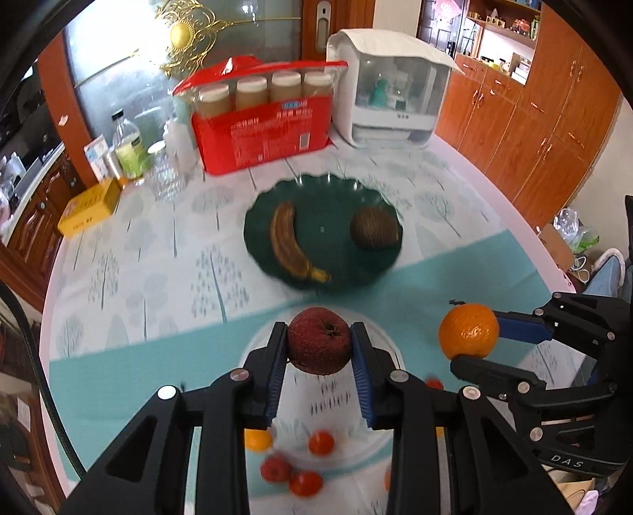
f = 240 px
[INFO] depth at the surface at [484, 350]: 11.0 centimeters
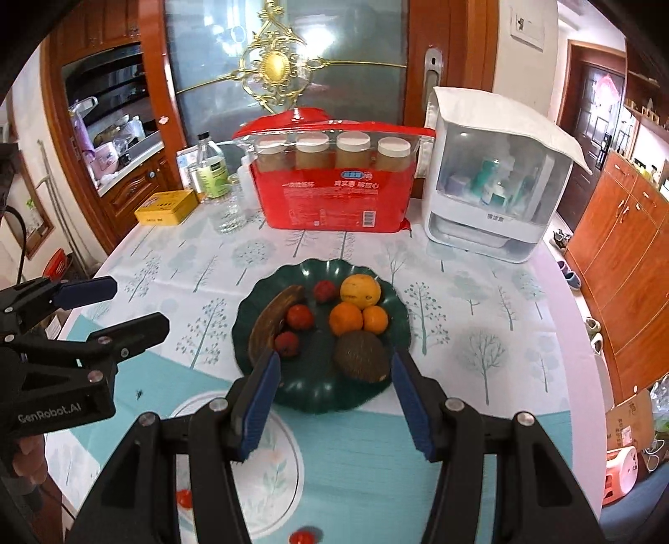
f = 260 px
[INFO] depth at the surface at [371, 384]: 28.1 centimeters
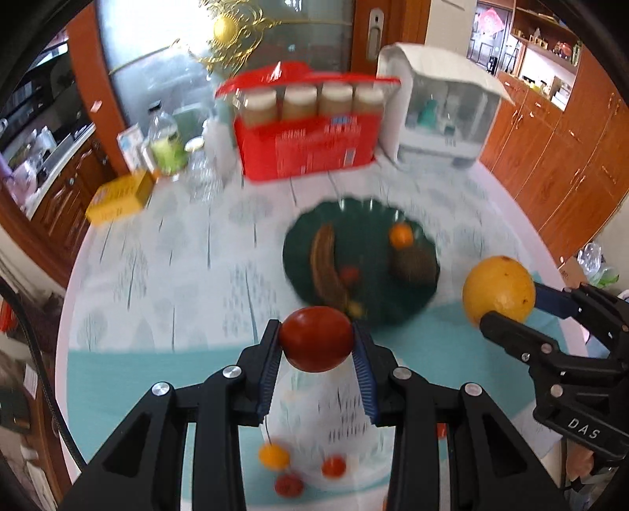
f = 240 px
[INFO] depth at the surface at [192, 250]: 37.7 centimeters
